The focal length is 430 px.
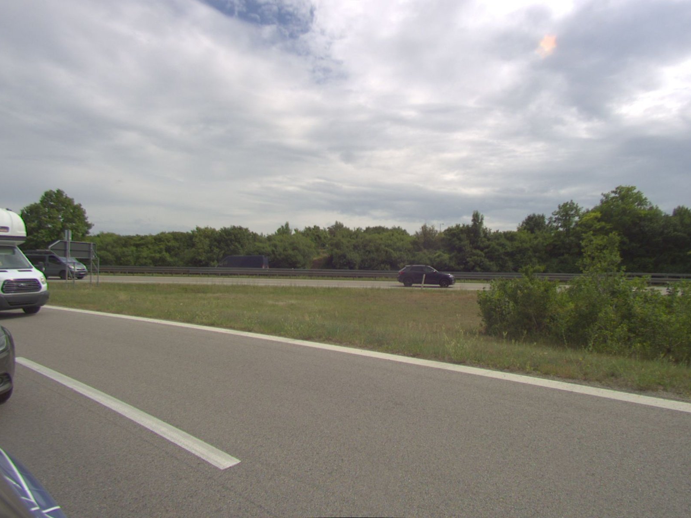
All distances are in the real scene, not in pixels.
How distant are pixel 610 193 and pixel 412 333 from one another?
5678 cm

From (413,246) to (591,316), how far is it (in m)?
49.3

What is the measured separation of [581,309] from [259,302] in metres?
13.5

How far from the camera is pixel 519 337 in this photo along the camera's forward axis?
13.1 meters

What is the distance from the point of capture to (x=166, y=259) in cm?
6180

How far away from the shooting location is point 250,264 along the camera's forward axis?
49.8m

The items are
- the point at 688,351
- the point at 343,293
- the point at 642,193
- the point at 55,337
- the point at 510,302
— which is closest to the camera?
the point at 55,337

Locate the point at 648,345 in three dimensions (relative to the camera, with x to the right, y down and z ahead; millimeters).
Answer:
(7496, 2093, 10434)

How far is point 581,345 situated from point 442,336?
3.98 metres

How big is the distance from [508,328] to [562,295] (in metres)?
2.02

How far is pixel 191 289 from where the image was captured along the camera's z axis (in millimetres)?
27705

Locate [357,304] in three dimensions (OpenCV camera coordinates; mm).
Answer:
(634, 2231, 21620)

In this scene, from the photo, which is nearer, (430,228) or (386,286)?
(386,286)

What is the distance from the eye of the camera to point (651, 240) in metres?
52.8

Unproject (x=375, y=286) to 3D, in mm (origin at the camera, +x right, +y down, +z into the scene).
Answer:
(2164, 1935, 31053)

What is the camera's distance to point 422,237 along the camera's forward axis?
198ft

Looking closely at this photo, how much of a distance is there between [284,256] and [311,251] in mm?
4908

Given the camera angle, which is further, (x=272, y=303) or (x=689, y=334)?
(x=272, y=303)

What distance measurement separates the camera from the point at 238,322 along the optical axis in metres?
11.3

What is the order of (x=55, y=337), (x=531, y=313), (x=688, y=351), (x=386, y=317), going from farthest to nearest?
(x=386, y=317) > (x=531, y=313) > (x=688, y=351) > (x=55, y=337)

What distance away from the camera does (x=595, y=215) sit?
55.0m

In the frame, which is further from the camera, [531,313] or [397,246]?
[397,246]

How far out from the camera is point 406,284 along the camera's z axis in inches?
1214
